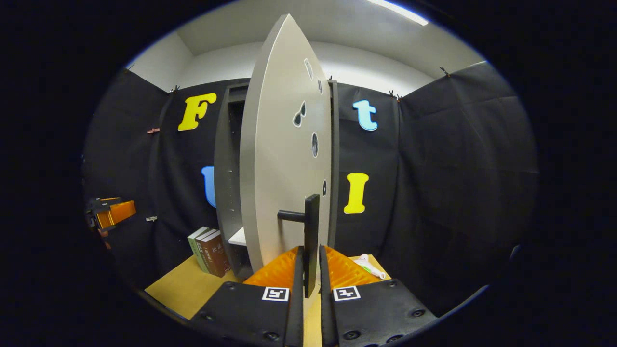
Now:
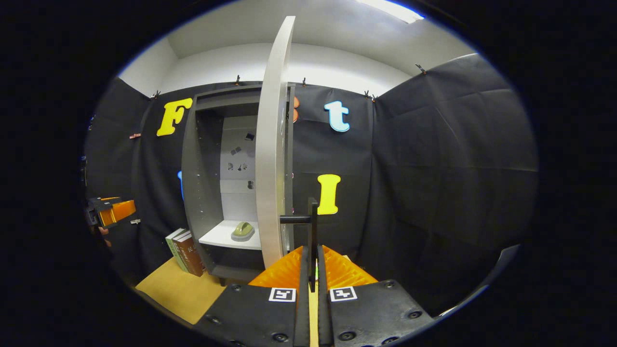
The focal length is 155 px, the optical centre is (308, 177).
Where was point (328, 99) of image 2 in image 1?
[355, 97]
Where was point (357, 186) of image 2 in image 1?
[383, 185]
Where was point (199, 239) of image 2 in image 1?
[229, 239]
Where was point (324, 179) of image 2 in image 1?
[353, 178]
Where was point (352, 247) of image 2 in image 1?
[375, 246]
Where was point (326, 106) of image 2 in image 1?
[354, 104]
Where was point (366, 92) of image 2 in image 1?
[391, 92]
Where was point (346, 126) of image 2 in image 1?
[374, 125]
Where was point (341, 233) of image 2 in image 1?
[365, 232]
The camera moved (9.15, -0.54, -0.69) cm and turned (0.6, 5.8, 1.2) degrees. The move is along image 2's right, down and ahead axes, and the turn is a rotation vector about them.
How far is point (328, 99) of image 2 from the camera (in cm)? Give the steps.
In image 1: (355, 97)
Lens distortion: too large to triangulate
Estimated depth: about 106.3 cm
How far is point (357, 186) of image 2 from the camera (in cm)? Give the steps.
In image 1: (383, 185)
Lens distortion: too large to triangulate
Estimated depth: about 116.6 cm
